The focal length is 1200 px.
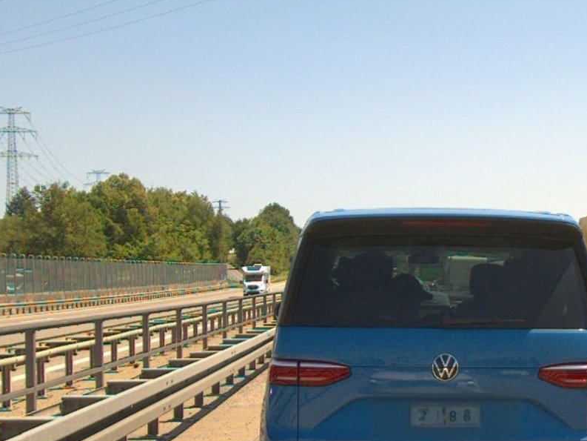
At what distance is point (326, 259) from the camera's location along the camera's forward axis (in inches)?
233

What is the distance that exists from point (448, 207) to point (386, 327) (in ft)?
2.86

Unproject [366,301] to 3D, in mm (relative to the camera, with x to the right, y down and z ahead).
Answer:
(355, 376, 5839)

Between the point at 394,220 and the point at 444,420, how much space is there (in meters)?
0.96

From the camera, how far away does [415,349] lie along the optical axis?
227 inches

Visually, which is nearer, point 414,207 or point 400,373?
point 400,373

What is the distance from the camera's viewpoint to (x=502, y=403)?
5.73 meters

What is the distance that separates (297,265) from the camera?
6043mm

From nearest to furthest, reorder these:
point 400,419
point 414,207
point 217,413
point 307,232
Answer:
point 400,419
point 307,232
point 414,207
point 217,413

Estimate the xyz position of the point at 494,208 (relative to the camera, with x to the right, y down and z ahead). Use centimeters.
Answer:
(104, -6, 613)

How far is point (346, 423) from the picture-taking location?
5786 mm

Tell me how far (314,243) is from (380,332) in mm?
583

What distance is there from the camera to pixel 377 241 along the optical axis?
5950mm

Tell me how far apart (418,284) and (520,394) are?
2.37ft

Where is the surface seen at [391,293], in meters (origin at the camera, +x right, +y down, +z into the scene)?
(0.50, 0.36, 6.17)

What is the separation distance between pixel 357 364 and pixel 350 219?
26.4 inches

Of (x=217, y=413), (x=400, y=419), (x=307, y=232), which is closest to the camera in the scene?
(x=400, y=419)

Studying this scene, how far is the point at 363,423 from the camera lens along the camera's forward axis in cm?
576

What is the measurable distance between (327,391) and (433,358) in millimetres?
537

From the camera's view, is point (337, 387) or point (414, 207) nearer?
point (337, 387)

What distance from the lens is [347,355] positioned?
19.0ft

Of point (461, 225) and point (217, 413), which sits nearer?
point (461, 225)

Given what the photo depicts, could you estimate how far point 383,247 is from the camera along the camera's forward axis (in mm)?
5866
